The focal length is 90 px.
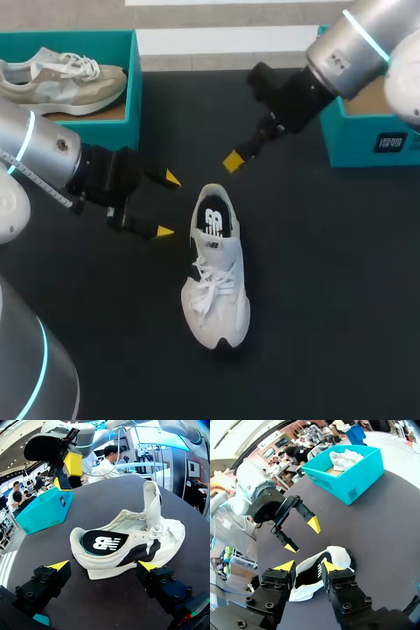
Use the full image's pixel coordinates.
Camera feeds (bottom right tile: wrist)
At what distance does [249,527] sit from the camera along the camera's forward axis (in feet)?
2.67

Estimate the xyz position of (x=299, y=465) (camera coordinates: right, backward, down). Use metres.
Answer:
(-0.303, -1.676, -1.285)

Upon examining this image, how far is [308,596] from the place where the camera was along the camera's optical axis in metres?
0.23

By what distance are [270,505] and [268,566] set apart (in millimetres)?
413

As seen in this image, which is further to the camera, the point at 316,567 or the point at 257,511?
the point at 316,567

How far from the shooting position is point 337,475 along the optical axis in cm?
48.2

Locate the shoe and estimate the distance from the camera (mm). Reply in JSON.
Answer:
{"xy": [340, 552], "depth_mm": 190}

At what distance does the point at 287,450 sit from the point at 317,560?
2.00 m

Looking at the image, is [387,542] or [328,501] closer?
[387,542]

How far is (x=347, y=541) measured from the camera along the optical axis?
29.0 cm

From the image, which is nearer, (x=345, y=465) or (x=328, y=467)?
(x=345, y=465)

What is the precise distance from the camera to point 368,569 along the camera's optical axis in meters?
0.21

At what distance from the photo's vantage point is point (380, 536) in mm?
235

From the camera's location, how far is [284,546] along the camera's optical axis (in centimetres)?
24.7

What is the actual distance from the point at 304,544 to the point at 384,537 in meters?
0.31

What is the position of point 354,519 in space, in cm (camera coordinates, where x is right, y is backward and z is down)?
(14.5, -31.5, -2.2)

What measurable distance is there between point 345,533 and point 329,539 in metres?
0.06

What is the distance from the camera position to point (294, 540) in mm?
424
